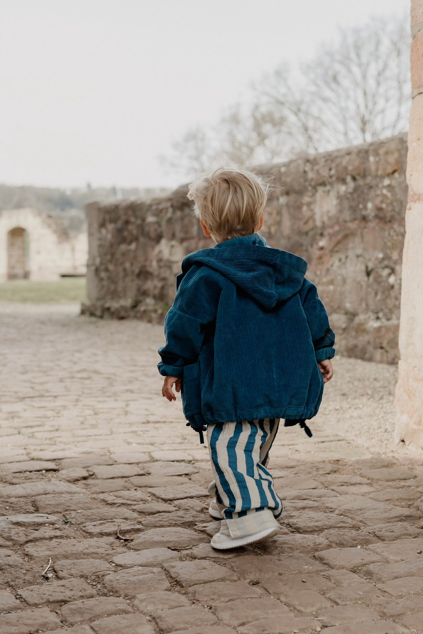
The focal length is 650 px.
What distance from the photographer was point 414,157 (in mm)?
3283

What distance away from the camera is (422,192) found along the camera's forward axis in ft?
10.5

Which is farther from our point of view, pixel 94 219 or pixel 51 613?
pixel 94 219

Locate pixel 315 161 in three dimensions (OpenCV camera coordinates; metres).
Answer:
(1.05, -1.59, 6.64)

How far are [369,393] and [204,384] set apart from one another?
117 inches

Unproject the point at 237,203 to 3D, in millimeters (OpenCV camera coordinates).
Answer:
(90, -388, 2240)

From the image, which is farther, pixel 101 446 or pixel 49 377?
pixel 49 377

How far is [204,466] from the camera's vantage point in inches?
126

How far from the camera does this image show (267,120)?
25531mm

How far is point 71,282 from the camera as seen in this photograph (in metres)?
19.9

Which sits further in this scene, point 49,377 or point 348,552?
point 49,377

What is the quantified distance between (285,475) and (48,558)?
1.28 m

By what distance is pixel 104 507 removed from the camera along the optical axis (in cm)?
261

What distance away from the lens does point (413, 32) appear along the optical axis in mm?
3291

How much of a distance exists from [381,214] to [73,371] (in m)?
3.13

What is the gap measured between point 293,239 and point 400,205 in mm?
1448

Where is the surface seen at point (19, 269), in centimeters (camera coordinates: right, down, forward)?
(-815, -202, 2781)

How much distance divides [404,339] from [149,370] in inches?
122

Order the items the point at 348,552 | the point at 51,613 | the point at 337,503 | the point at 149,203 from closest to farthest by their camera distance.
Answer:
the point at 51,613
the point at 348,552
the point at 337,503
the point at 149,203

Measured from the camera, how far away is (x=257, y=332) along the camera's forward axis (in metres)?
2.22

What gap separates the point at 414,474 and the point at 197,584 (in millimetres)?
1478

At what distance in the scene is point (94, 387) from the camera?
520cm

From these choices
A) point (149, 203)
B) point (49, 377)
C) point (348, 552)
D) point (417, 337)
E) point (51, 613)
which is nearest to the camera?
point (51, 613)
